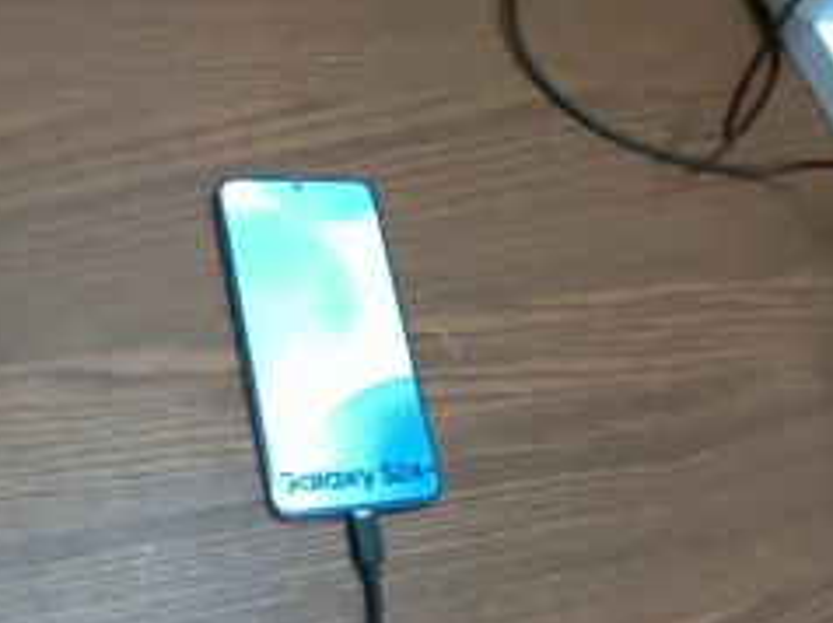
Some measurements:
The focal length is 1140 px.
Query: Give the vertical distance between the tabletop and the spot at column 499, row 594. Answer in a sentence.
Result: Its height is 0.0 inches.
